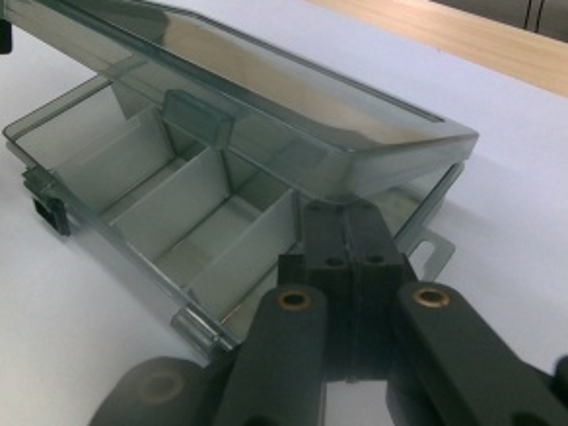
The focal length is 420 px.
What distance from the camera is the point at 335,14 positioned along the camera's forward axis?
34.9 cm

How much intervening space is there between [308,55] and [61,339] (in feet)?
0.803

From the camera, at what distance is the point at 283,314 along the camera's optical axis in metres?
0.068

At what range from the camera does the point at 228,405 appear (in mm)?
51

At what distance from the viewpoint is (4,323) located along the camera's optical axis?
202 millimetres

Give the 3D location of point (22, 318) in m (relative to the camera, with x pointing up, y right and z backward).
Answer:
(-0.049, -0.123, -0.203)

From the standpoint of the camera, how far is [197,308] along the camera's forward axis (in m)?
0.154

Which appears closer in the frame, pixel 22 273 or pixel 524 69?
pixel 22 273

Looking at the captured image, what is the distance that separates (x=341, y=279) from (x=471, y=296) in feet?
0.453

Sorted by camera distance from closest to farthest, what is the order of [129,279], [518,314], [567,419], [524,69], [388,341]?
[567,419] → [388,341] → [518,314] → [129,279] → [524,69]

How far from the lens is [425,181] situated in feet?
0.623

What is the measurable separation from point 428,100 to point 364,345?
236mm

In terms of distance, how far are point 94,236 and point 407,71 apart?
0.758ft

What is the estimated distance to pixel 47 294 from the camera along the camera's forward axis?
0.210m

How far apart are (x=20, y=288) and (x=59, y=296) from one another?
2.2 cm

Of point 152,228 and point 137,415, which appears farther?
point 152,228

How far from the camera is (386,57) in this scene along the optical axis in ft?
1.012

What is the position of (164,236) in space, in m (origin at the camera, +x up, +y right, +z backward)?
(-0.011, -0.058, -0.209)

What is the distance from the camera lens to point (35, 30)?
165 mm

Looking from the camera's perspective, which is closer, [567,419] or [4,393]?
[567,419]

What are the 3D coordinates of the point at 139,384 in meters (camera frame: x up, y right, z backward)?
(-0.023, -0.019, -0.058)

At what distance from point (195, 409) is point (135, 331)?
0.153 meters

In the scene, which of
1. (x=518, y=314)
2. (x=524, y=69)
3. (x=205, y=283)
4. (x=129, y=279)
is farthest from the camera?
(x=524, y=69)
